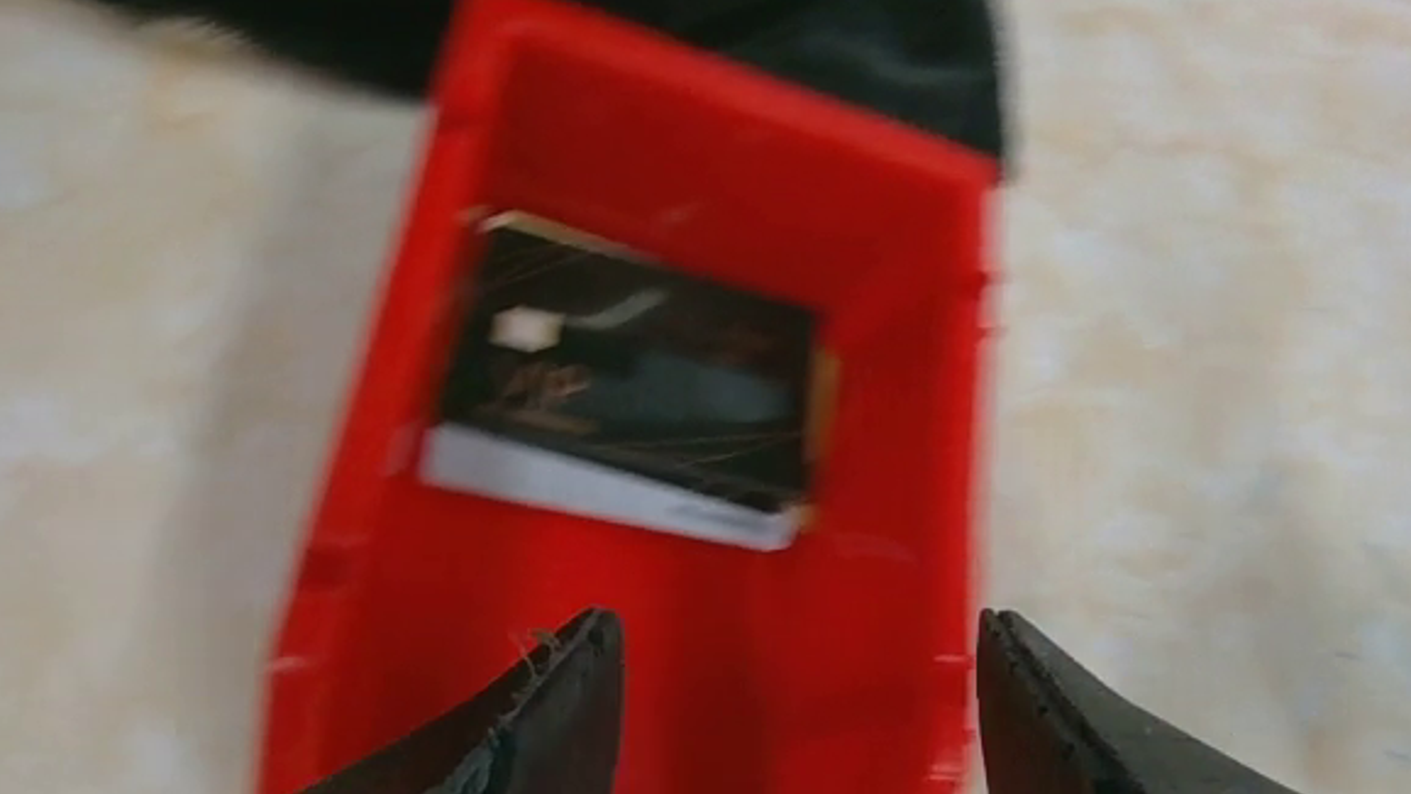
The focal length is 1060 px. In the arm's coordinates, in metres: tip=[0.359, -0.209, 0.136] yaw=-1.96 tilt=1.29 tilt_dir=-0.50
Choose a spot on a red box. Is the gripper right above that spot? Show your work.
Red box: at (699, 721)
Spot straight below the gripper: (630, 763)
Gap right in the image ≈ 0.015 m
Gap up in the image ≈ 0.011 m
Image right, in the arm's axes = (cos(yaw), sin(yaw)) = (cos(-1.96), sin(-1.96)) = (-0.379, -0.925)
Image up, in the arm's axes = (-sin(yaw), cos(yaw)) = (0.925, -0.379)
Move = gap right × image right + gap up × image up = 0.015 × (-0.379, -0.925) + 0.011 × (0.925, -0.379) = (0.004, -0.018) m
New position = tip + move = (0.359, -0.209) + (0.004, -0.018) = (0.363, -0.227) m
Length of the move = √(0.004² + (-0.018)²) = 0.018 m
Lined up (within 0.02 m)? 0.018 < 0.02, so yes
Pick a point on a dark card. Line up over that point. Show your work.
Dark card: at (626, 392)
Spot straight below the gripper: (630, 763)
Gap right in the image ≈ -0.013 m
Gap up in the image ≈ 0.082 m
Image right, in the arm's axes = (cos(yaw), sin(yaw)) = (cos(-1.96), sin(-1.96)) = (-0.379, -0.925)
Image up, in the arm's axes = (-sin(yaw), cos(yaw)) = (0.925, -0.379)
Move = gap right × image right + gap up × image up = -0.013 × (-0.379, -0.925) + 0.082 × (0.925, -0.379) = (0.081, -0.019) m
New position = tip + move = (0.359, -0.209) + (0.081, -0.019) = (0.440, -0.228) m
Length of the move = √(0.081² + (-0.019)²) = 0.083 m
Lined up before moving (within 0.02 m)? 0.083 ≥ 0.02, so no
